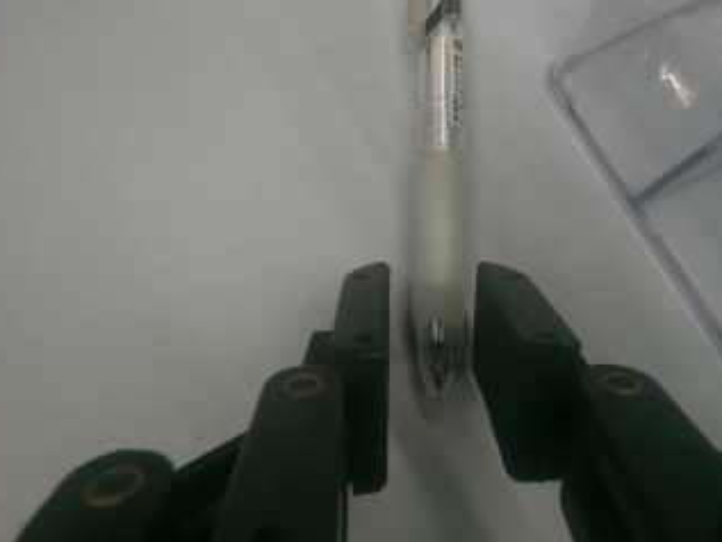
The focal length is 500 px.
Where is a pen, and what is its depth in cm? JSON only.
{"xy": [438, 313], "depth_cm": 10.9}
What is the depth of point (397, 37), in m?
0.13
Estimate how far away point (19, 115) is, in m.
0.12
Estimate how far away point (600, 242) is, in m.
0.12
